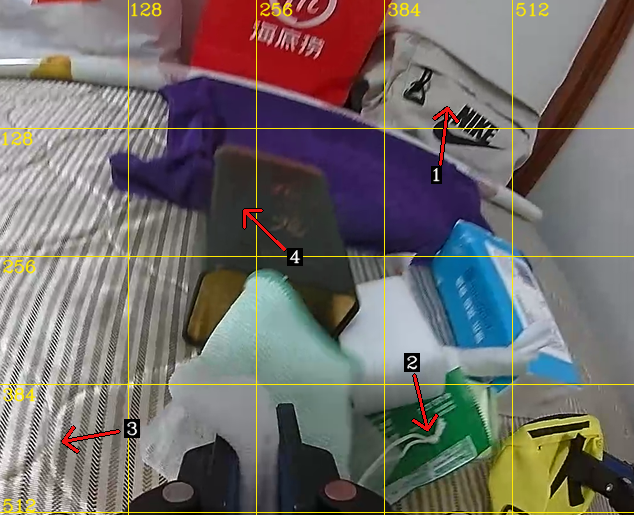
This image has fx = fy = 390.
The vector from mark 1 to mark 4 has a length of 465 mm.
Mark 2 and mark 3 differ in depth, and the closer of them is mark 3.
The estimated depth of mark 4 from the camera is 200 mm.
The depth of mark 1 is 544 mm.
